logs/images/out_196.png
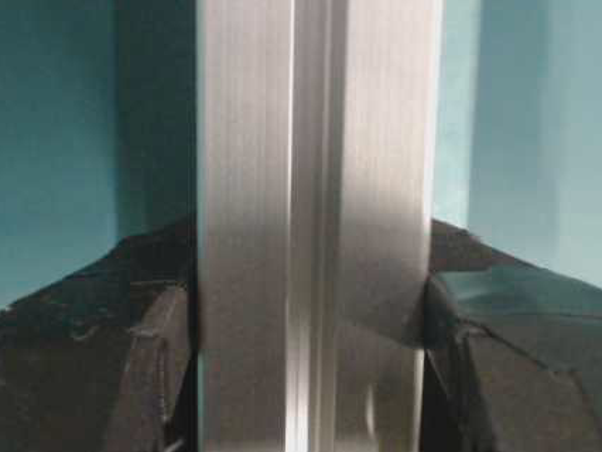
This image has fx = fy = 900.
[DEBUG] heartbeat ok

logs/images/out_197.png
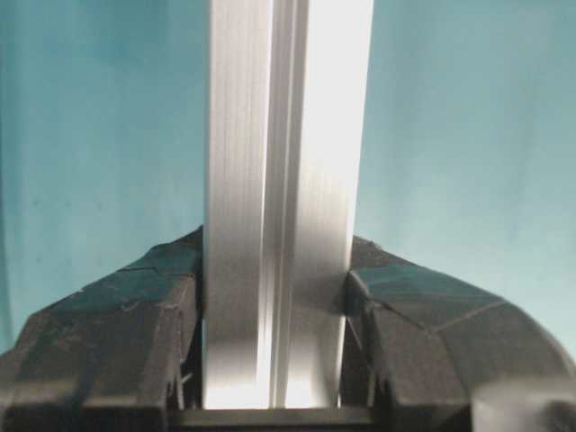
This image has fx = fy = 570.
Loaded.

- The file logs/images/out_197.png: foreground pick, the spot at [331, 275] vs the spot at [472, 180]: spot at [331, 275]
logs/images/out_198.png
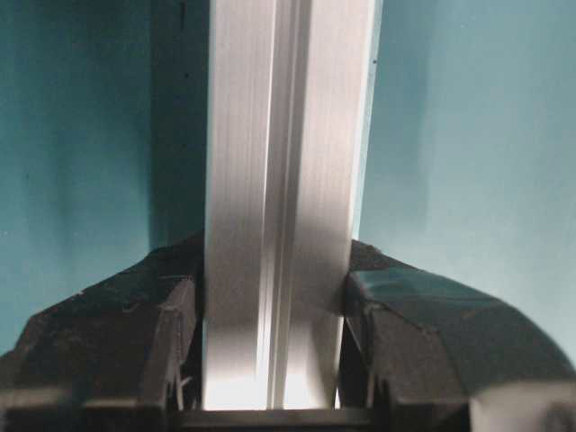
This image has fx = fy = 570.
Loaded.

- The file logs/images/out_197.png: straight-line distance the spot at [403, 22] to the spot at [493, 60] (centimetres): 5.9
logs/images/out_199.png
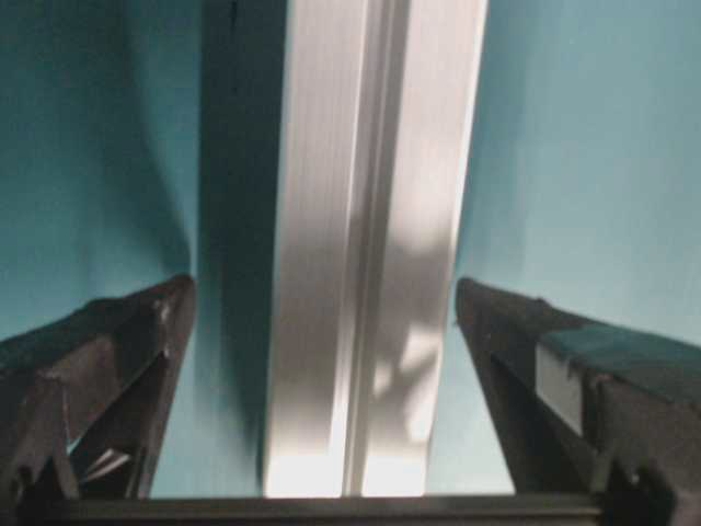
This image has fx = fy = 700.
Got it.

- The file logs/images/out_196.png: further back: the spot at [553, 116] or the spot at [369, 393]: spot at [553, 116]
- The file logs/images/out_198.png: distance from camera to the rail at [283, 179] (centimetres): 11.5
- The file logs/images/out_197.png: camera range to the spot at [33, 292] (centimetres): 37.2
